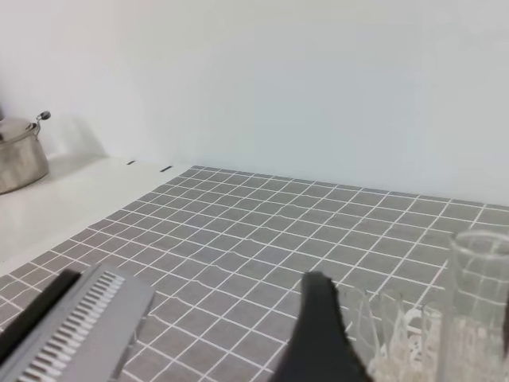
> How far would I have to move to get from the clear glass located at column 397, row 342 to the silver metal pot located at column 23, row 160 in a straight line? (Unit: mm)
That's roughly 1000 mm.
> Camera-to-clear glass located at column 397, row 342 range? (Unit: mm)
Approximately 391 mm.
